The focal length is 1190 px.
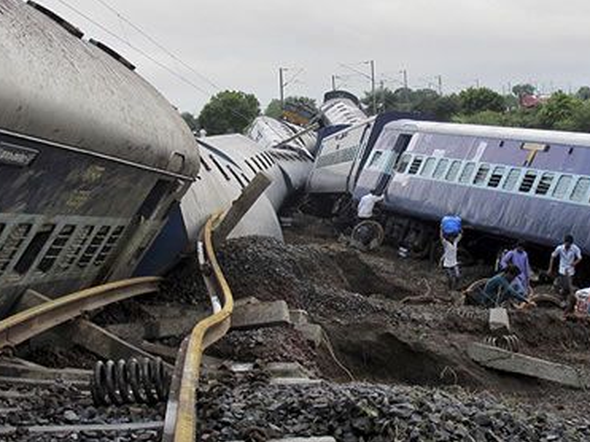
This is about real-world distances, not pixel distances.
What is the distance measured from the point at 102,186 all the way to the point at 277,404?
4.72 meters

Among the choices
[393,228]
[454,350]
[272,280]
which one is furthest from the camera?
[393,228]

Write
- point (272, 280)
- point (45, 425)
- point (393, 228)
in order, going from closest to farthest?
point (45, 425), point (272, 280), point (393, 228)

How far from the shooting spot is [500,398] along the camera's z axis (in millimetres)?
9958

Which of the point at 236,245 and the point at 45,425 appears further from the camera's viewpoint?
the point at 236,245

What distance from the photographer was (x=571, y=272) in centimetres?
2140

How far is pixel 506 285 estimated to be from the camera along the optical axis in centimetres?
1943

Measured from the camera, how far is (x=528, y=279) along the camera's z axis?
70.4 ft

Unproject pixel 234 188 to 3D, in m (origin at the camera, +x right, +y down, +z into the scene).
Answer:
(-1.19, -0.64, 23.48)

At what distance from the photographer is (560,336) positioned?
615 inches

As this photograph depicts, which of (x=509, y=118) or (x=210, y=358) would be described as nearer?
(x=210, y=358)

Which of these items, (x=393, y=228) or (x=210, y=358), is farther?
(x=393, y=228)

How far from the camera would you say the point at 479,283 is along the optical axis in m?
20.8

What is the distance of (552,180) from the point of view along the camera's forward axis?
25533 millimetres

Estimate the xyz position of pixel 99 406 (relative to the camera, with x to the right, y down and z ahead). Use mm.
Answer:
(-1261, 1195, 7758)

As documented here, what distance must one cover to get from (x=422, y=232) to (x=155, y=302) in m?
16.5

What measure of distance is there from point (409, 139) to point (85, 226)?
2253cm

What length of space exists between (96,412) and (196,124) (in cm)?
7030

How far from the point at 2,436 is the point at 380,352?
7.15 m

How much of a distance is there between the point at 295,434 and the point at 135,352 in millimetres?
3758

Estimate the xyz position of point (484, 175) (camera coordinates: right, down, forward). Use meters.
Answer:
(4.47, -1.07, 28.01)

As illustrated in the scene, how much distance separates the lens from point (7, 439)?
22.0ft

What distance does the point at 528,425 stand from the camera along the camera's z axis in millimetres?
7794
